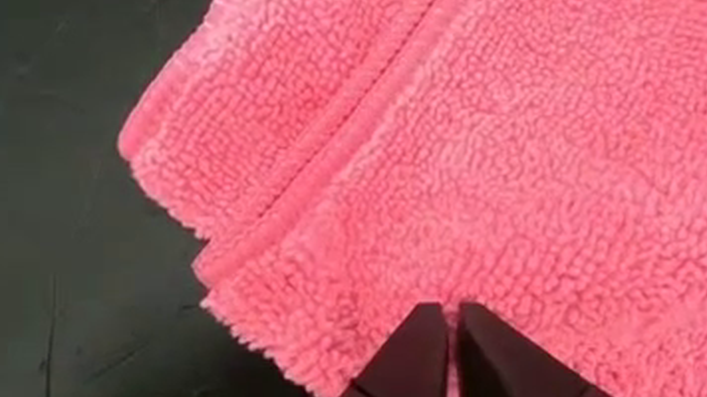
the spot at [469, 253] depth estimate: 12 cm
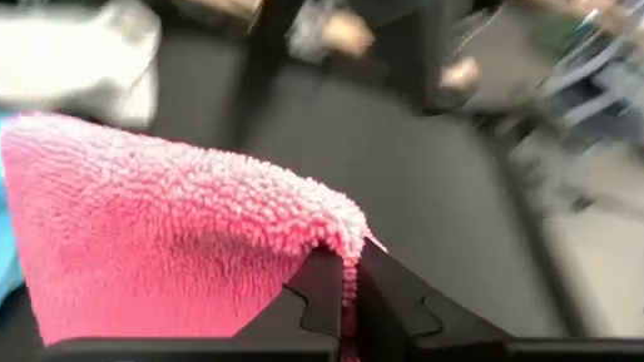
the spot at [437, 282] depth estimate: 41 cm
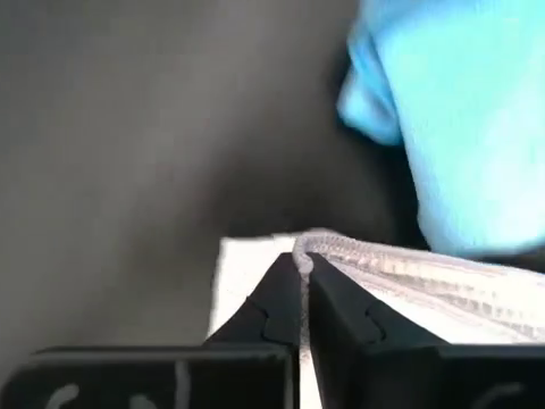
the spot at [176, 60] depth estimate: 16 cm
